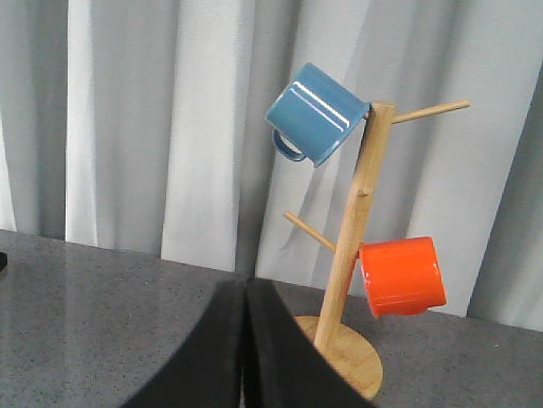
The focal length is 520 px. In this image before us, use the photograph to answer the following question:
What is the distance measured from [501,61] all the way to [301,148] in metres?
0.248

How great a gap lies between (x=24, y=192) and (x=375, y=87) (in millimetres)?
482

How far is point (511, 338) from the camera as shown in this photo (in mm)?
679

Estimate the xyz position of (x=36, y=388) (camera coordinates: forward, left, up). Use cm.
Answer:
(48.3, 21.9, -17.2)

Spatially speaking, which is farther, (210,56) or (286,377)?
(210,56)

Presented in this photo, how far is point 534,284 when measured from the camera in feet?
2.204

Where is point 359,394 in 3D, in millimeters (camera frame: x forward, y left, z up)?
(72, -12, -26)

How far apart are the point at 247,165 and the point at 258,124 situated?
5.7 cm

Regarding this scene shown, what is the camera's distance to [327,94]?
17.59 inches

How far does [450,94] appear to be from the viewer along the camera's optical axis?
1.929 ft

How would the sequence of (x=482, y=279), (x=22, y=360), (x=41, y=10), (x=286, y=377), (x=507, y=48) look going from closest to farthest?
1. (x=286, y=377)
2. (x=22, y=360)
3. (x=507, y=48)
4. (x=41, y=10)
5. (x=482, y=279)

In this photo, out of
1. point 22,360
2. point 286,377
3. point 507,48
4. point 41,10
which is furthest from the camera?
point 41,10

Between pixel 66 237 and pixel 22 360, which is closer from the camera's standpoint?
pixel 22 360

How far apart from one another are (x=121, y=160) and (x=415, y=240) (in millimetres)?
387

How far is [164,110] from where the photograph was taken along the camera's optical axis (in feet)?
2.180

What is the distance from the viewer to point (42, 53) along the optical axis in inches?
25.25

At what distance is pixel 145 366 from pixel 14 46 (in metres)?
0.406

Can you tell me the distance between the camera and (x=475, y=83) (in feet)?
1.874

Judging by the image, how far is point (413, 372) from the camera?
590 mm

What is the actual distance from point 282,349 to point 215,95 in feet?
1.766

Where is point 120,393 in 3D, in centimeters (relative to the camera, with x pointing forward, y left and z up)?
(49.4, 14.4, -17.9)

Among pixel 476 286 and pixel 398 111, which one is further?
pixel 476 286

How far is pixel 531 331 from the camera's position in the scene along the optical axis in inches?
27.59
